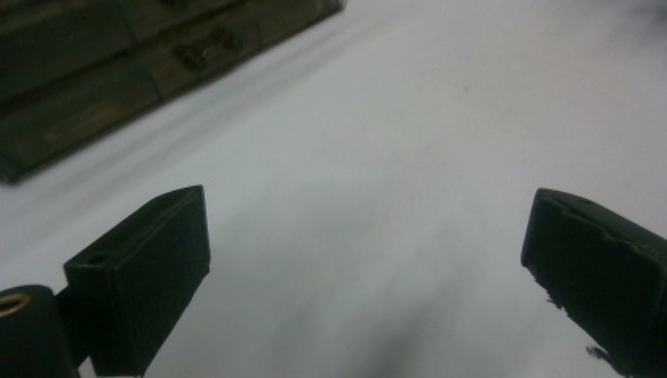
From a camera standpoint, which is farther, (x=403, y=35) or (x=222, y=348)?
(x=403, y=35)

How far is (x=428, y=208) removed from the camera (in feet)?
0.530

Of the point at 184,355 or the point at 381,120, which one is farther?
the point at 381,120

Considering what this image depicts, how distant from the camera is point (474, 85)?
8.42 inches

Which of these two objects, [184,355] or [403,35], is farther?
[403,35]

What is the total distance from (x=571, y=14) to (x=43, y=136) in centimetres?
36.0

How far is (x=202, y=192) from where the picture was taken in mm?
86

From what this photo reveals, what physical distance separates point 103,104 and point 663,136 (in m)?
0.305

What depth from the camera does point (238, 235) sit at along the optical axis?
0.151 m

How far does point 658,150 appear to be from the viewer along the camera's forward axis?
0.188 metres

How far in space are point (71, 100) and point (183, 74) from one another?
0.055 m

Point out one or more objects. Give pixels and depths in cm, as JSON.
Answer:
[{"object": "box", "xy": [118, 71], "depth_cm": 16.6}]

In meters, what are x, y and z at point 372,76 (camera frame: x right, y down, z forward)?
(0.024, -0.071, 0.216)

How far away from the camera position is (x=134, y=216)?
7.4cm

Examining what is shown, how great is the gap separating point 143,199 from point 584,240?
16.7 centimetres

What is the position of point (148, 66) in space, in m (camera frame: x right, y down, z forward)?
(-0.096, -0.063, 0.176)

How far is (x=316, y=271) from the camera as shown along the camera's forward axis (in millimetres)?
143

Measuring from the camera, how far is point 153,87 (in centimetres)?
18.4
